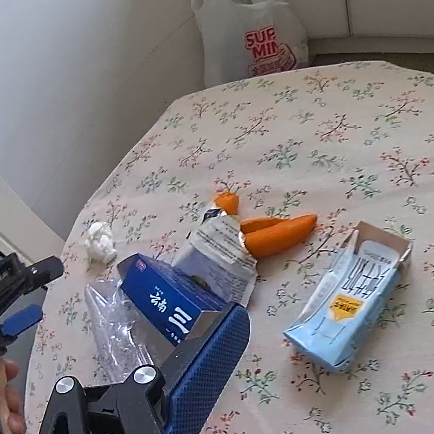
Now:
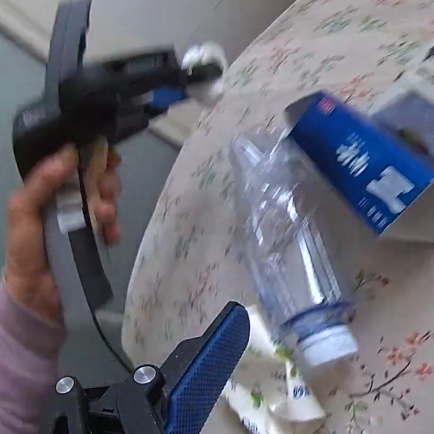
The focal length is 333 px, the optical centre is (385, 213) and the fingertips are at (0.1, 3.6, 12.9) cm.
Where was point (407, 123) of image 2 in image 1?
[195, 271]
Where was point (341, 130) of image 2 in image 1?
[150, 283]
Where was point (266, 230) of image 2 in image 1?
[118, 355]
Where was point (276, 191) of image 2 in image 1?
[119, 326]
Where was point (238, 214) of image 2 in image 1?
[98, 344]
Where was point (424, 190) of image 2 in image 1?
[197, 319]
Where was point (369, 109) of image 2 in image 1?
[171, 262]
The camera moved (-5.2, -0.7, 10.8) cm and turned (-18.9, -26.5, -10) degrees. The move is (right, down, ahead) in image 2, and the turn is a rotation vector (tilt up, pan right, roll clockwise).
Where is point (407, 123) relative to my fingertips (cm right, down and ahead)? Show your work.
In image 1: (195, 271)
Lens distortion: too large to triangulate
Estimated depth ≈ 21.5 cm
Right of the camera ≈ 1.5 cm
Down from the camera ≈ -6.0 cm
Offset = (right, down, depth) - fingertips = (1.5, -6.0, 21.5) - (0.1, 3.6, 12.9) = (1.4, -9.6, 8.6) cm
Would closing now pinch that exact spot? no
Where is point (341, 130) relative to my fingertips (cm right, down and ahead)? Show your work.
In image 1: (150, 283)
Lens distortion: too large to triangulate
Estimated depth ≈ 18.5 cm
Right of the camera ≈ -2.5 cm
Down from the camera ≈ -4.8 cm
Offset = (right, down, depth) - fingertips = (-2.5, -4.8, 18.5) - (0.1, 3.6, 12.9) = (-2.6, -8.4, 5.6) cm
Would closing now pinch that exact spot? no
